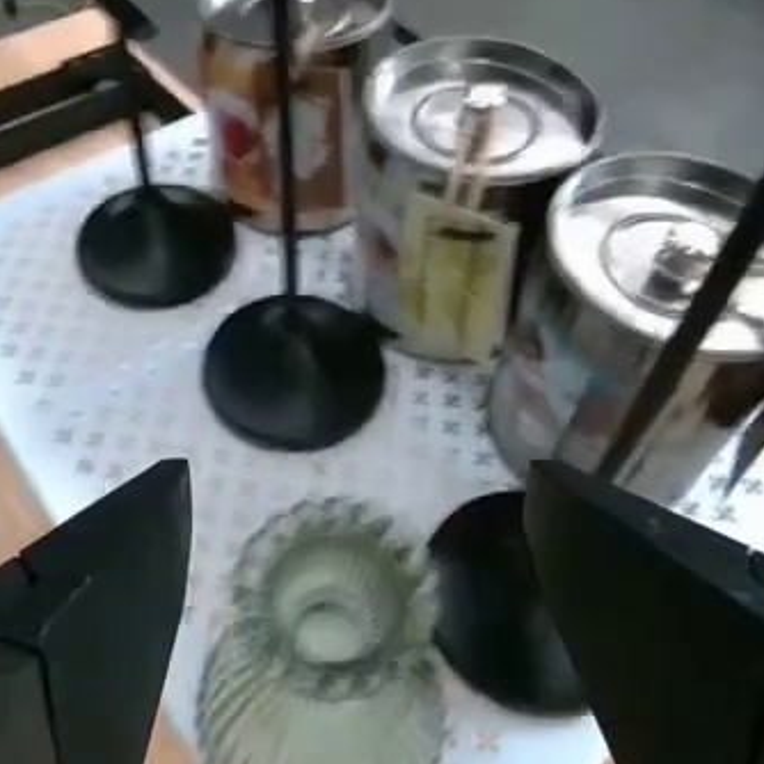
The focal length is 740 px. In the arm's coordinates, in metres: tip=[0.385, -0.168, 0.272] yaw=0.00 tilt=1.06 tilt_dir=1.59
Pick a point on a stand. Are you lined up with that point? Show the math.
Stand: pixel (158, 234)
Going straight down, the gripper lands at: (361, 706)
Gap right in the picture ~ -0.073 m
Gap up in the picture ~ 0.176 m
Picture right, in the arm's axes = (cos(yaw), sin(yaw)) = (cos(0.00), sin(0.00)) = (1.000, 0.000)
Picture up, in the arm's axes = (-sin(yaw), cos(yaw)) = (0.000, 1.000)
Move = gap right * picture right + gap up * picture up = -0.073 * (1.000, 0.000) + 0.176 * (0.000, 1.000) = (-0.073, 0.176) m
Target = tip + move = (0.385, -0.168) + (-0.073, 0.176) = (0.312, 0.008) m
Length of the move = sqrt((-0.073)**2 + 0.176**2) = 0.191 m
Lined up (within 0.02 m)? 0.191 >= 0.02, so no
